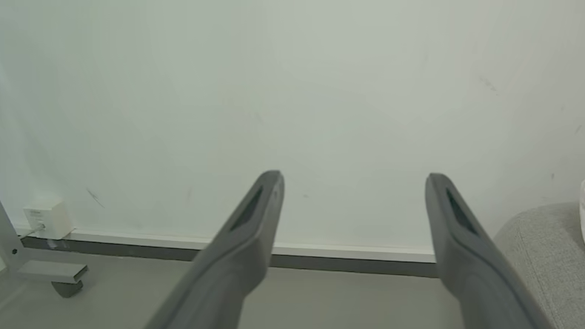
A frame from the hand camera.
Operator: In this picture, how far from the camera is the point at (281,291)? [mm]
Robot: Roughly 821 mm.
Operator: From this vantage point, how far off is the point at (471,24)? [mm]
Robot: Close to 532 mm.
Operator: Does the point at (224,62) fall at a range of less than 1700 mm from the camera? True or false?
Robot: True
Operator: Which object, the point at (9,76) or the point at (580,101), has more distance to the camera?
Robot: The more distant is the point at (9,76).
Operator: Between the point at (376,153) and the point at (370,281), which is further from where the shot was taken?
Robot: The point at (370,281) is farther.
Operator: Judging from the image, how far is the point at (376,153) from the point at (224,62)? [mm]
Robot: Looks like 332 mm.
